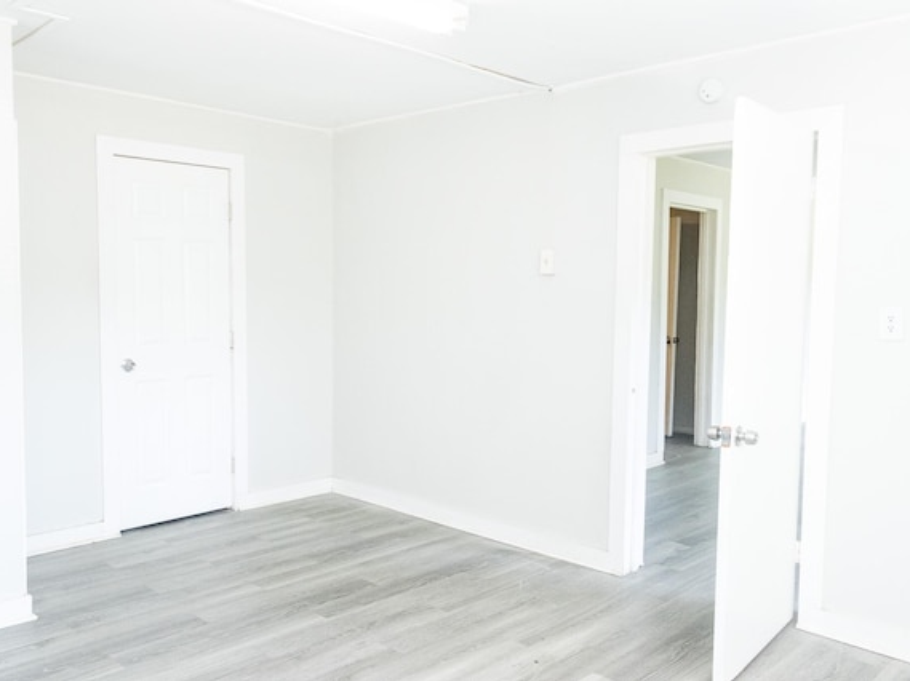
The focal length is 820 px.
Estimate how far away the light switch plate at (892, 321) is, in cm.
294.7
